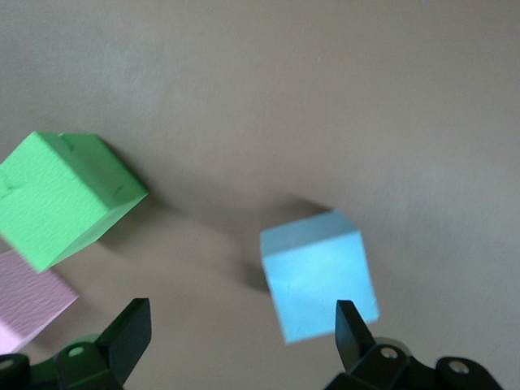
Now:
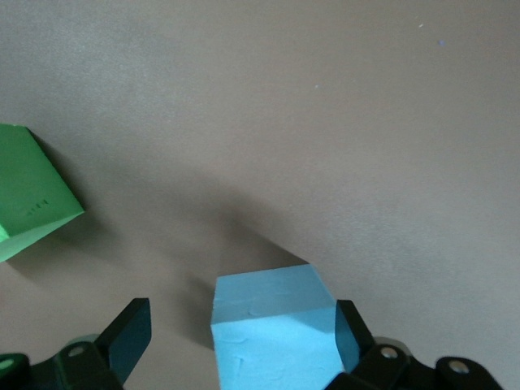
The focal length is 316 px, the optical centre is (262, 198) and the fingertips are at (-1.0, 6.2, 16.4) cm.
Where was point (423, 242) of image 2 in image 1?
[434, 185]
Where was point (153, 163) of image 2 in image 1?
[195, 147]
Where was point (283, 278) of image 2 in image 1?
[314, 224]
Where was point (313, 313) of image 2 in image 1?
[340, 240]
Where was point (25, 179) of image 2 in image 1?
[106, 172]
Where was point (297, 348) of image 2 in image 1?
[332, 269]
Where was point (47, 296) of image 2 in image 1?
[130, 264]
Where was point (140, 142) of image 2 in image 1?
[182, 131]
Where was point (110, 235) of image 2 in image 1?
[170, 209]
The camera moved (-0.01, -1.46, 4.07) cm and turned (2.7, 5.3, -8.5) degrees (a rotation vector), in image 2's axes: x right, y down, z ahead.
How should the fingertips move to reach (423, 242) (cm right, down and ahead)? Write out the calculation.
In image 1: (434, 185)
Lens distortion: small
Corrected for the turn = (434, 185) rotated by (-2.7, -5.3, 8.5) degrees = (397, 222)
Disparity in x = 397 - 423 = -26 px
Pixels from centre = 397 - 262 = 135 px
Depth = (focal length × move right - pixels from centre × move ahead) / disparity = (316 × (-0.01) - 135 × 4.07) / (-26) = (-3.16 - 549.45) / (-26) = -552.61 / (-26) = 21.3 cm
Right of the camera = (x - centre x) × depth / focal length = (423 - 262) × 21.3 / 316 = 10.9 cm
Down from the camera = (y - centre y) × depth / focal length = (242 - 198) × 21.3 / 316 = 3.0 cm
From the fingertips = (right, down, depth) - fingertips = (10.9, 3.0, 21.3) - (-1.0, 6.2, 16.4) = (11.9, -3.2, 4.9) cm
Would closing now pinch that exact spot? no
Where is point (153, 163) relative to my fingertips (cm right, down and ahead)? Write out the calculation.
In image 1: (195, 147)
Lens distortion: small
Corrected for the turn = (195, 147) rotated by (-2.7, -5.3, 8.5) degrees = (172, 149)
Disparity in x = 172 - 153 = 19 px
Pixels from centre = 172 - 262 = -90 px
Depth = (focal length × move right - pixels from centre × move ahead) / disparity = (316 × (-0.01) - (-90) × 4.07) / 19 = (-3.16 - (-366.3)) / 19 = 363.14 / 19 = 19.1 cm
Right of the camera = (x - centre x) × depth / focal length = (153 - 262) × 19.1 / 316 = -6.6 cm
Down from the camera = (y - centre y) × depth / focal length = (163 - 198) × 19.1 / 316 = -2.1 cm
From the fingertips = (right, down, depth) - fingertips = (-6.6, -2.1, 19.1) - (-1.0, 6.2, 16.4) = (-5.6, -8.3, 2.7) cm
Would closing now pinch that exact spot? no
